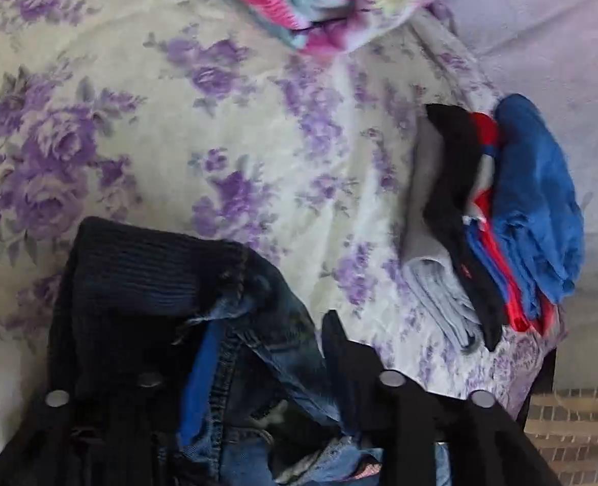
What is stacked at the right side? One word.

Clothes

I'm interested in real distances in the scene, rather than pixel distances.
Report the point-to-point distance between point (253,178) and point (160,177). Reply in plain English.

It comes to 1.9 inches.

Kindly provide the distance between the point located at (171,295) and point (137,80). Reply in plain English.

Close to 3.5 inches.

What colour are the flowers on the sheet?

The flowers are purple.

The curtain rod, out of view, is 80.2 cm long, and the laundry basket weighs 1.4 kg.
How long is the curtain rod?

80.2 cm

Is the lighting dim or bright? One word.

Dim

